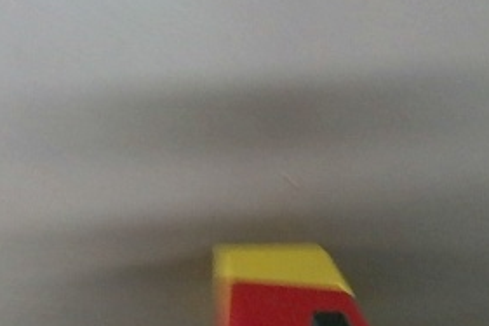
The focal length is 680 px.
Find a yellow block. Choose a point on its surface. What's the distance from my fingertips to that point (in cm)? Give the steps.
Where the fingertips would meet: pixel (112, 325), depth ≈ 16.4 cm
Yellow block: pixel (291, 264), depth ≈ 28.8 cm
Ahead = object depth - fingertip depth = 28.8 - 16.4 = 12.4 cm
Right of the fingertips ≈ 6.9 cm
Down from the fingertips ≈ 2.1 cm
Total distance = √(ahead² + right² + down²) = √(12.4² + 6.9² + 2.1²) = 14.3 cm
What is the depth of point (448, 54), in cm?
29.8
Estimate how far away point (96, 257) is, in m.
0.314
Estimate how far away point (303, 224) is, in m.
0.308
